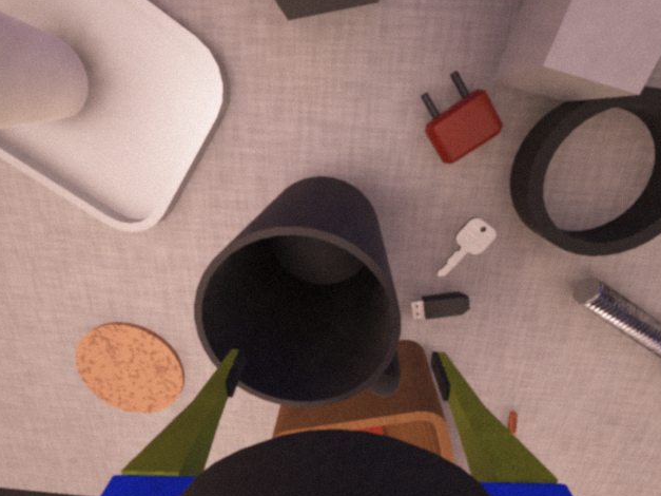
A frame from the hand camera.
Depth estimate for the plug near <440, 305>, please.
~0.240m
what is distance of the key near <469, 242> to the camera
~0.229m
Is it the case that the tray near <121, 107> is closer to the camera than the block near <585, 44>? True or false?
false
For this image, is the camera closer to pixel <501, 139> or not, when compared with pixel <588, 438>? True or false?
true
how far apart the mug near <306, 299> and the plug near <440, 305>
~0.094m
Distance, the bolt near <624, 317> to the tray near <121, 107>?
~0.344m
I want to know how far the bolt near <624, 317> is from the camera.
~0.217m
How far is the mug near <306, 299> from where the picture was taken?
~0.223m
